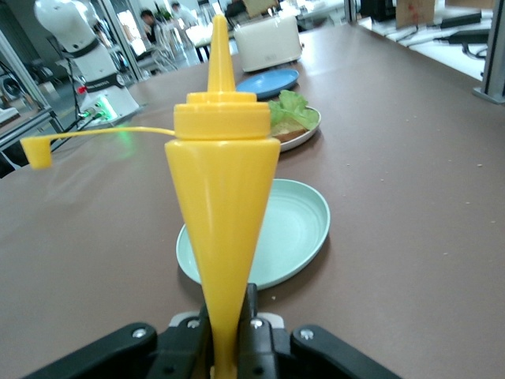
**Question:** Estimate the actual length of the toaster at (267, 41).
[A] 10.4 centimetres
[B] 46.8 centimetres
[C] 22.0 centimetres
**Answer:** C

